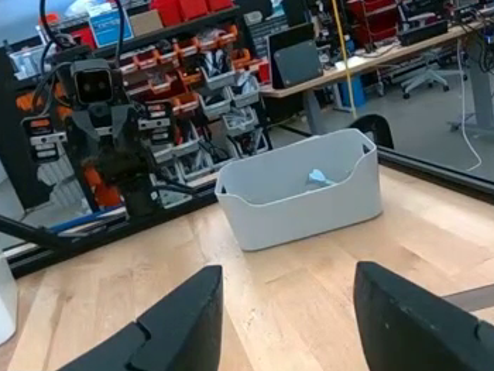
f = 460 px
From the image, the width of the white bin seen at x=280, y=209 is estimated at 18.1 centimetres.
